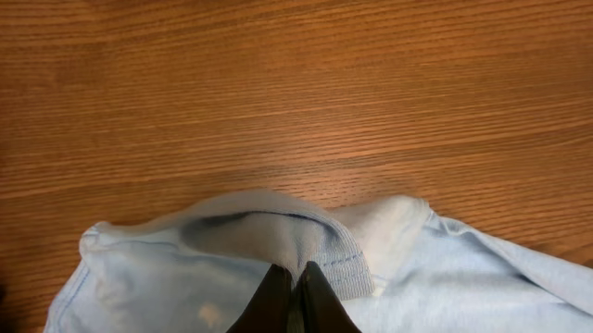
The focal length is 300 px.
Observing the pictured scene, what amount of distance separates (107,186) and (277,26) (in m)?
0.192

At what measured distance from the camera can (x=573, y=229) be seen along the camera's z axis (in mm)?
254

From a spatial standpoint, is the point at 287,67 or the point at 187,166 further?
the point at 287,67

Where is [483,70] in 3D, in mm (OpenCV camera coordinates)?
(175, -91, 282)

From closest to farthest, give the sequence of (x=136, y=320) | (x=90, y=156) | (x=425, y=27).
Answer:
(x=136, y=320) → (x=90, y=156) → (x=425, y=27)

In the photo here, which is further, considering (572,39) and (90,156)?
(572,39)

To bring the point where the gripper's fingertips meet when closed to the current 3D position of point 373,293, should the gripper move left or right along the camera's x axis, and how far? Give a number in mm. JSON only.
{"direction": "right", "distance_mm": 55}

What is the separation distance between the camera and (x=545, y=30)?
302 mm

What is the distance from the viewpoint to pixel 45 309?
0.197m

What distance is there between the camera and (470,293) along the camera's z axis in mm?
221

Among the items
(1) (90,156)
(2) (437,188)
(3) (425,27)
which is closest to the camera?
(1) (90,156)

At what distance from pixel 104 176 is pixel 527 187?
1.132 feet

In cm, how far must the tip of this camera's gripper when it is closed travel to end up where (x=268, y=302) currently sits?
3.1

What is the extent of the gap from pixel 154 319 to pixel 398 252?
175mm

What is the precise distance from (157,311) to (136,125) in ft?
0.448

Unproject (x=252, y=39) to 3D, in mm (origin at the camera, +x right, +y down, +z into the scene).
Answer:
(-40, -112, 261)

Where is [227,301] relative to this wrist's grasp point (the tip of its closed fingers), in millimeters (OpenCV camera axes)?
(-47, 57, 107)

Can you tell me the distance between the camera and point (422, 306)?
216 mm

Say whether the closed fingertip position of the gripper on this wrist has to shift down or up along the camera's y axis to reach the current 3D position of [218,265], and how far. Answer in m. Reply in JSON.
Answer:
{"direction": "down", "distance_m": 0.033}

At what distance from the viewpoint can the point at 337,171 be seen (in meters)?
0.242

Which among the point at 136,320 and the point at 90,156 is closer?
the point at 136,320

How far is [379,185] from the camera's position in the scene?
244mm

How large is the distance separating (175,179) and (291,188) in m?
0.088

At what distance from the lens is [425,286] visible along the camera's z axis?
0.219 metres

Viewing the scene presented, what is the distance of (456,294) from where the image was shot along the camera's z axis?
220 millimetres

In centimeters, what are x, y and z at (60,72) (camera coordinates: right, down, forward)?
(-18.8, -7.5, 23.5)

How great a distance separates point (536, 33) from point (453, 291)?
27.2 centimetres
